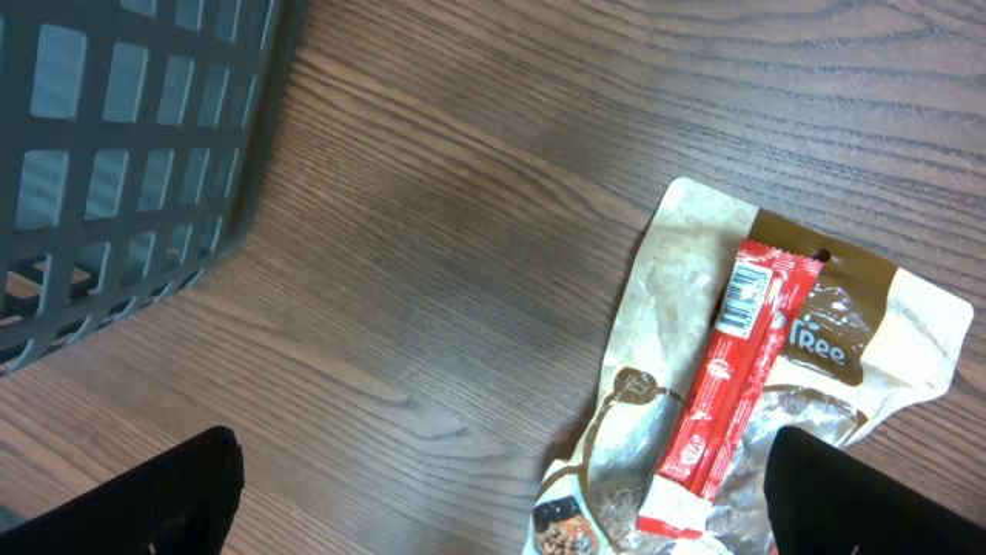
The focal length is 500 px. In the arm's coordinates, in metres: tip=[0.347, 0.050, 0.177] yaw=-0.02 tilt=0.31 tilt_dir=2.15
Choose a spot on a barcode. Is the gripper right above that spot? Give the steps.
Barcode: at (751, 276)
Spot straight below the gripper: (553, 275)
Offset right in the image ≈ 0.089 m
Offset up in the image ≈ 0.011 m
Image right, in the arm's axes = (cos(yaw), sin(yaw)) = (cos(-0.02), sin(-0.02)) = (1.000, -0.020)
Image up, in the arm's axes = (-sin(yaw), cos(yaw)) = (0.020, 1.000)
Move = offset right · image right + offset up · image up = 0.089 · (1.000, -0.020) + 0.011 · (0.020, 1.000) = (0.089, 0.009) m
New position = tip + move = (0.347, 0.050) + (0.089, 0.009) = (0.436, 0.059) m
Length of the move = √(0.089² + 0.009²) = 0.089 m
Lined up (within 0.02 m)? 0.089 ≥ 0.02, so no
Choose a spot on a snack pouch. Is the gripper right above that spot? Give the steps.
Snack pouch: at (865, 363)
Spot straight below the gripper: (553, 275)
Offset right in the image ≈ 0.148 m
Offset up in the image ≈ -0.030 m
Image right, in the arm's axes = (cos(yaw), sin(yaw)) = (cos(-0.02), sin(-0.02)) = (1.000, -0.020)
Image up, in the arm's axes = (-sin(yaw), cos(yaw)) = (0.020, 1.000)
Move = offset right · image right + offset up · image up = 0.148 · (1.000, -0.020) + (-0.030) · (0.020, 1.000) = (0.147, -0.033) m
New position = tip + move = (0.347, 0.050) + (0.147, -0.033) = (0.494, 0.017) m
Length of the move = √(0.147² + (-0.033)²) = 0.151 m
Lined up (within 0.02 m)? 0.151 ≥ 0.02, so no
